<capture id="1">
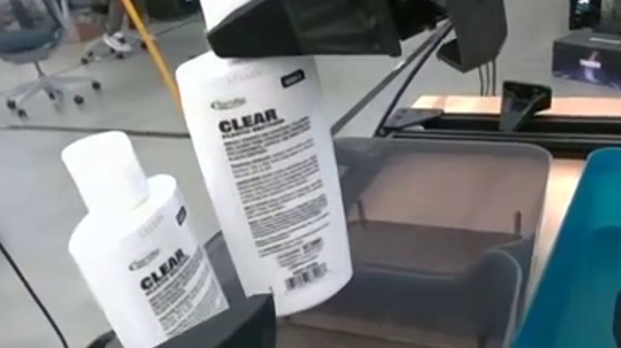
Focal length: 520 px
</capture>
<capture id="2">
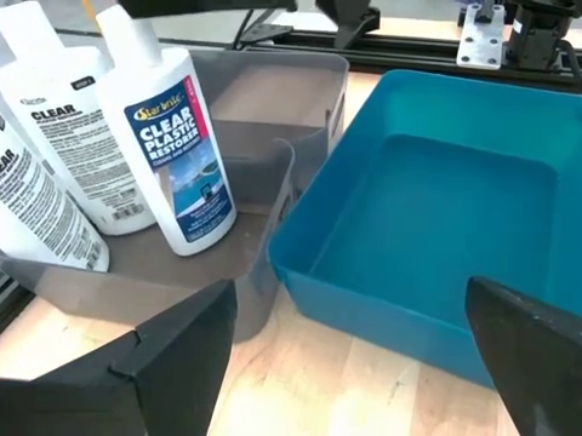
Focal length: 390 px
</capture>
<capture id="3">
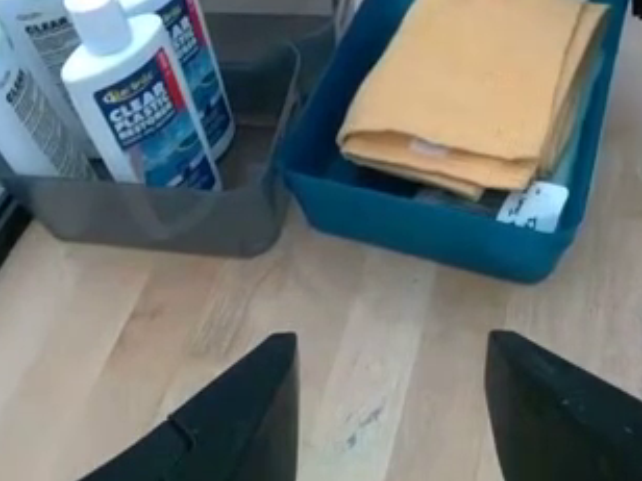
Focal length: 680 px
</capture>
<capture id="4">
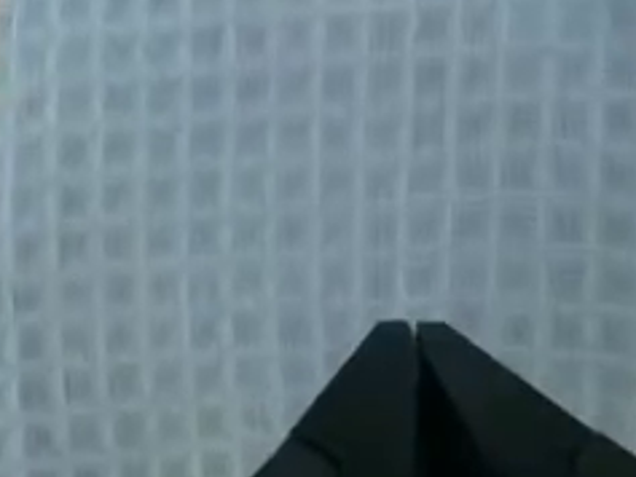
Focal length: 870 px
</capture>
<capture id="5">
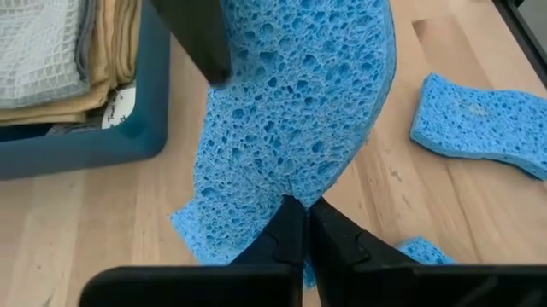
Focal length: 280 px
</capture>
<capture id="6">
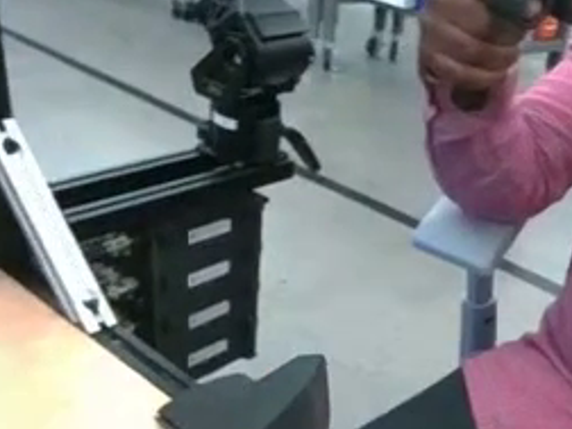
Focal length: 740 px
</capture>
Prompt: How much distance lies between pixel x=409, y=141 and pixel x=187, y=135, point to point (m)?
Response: approximately 0.891 m

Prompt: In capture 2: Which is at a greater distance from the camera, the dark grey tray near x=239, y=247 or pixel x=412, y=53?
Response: pixel x=412, y=53

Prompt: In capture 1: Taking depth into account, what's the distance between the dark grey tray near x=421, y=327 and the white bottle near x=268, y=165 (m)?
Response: approximately 0.151 m

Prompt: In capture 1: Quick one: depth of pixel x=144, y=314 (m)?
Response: approximately 0.239 m

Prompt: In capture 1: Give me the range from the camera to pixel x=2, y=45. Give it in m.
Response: approximately 4.119 m

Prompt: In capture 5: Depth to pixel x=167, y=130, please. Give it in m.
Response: approximately 0.253 m

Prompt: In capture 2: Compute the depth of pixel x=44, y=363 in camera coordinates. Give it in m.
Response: approximately 0.284 m

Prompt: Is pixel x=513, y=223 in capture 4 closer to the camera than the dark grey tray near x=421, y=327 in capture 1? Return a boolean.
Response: true

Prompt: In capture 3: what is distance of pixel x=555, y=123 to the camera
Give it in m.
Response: approximately 0.423 m

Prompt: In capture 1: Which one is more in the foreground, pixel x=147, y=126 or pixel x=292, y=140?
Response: pixel x=292, y=140

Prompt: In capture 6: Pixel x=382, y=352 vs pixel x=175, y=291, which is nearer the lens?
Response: pixel x=175, y=291

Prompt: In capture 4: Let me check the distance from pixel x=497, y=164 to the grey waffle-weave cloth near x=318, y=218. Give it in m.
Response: approximately 0.028 m

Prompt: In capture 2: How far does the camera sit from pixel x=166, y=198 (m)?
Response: approximately 0.284 m

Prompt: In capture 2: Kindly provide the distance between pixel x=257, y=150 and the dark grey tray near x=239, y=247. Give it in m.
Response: approximately 0.135 m

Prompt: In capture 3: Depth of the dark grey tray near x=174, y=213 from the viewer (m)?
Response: approximately 0.425 m

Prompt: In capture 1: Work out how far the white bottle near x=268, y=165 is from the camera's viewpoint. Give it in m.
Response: approximately 0.281 m

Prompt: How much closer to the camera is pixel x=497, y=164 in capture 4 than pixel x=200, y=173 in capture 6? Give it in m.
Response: 0.571 m

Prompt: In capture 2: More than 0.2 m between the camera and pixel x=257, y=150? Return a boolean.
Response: true

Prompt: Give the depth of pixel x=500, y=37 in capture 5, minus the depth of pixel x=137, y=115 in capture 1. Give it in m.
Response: -3.381 m

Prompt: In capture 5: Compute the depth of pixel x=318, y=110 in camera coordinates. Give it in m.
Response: approximately 0.092 m

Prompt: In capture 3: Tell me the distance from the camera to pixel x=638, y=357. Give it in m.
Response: approximately 0.390 m

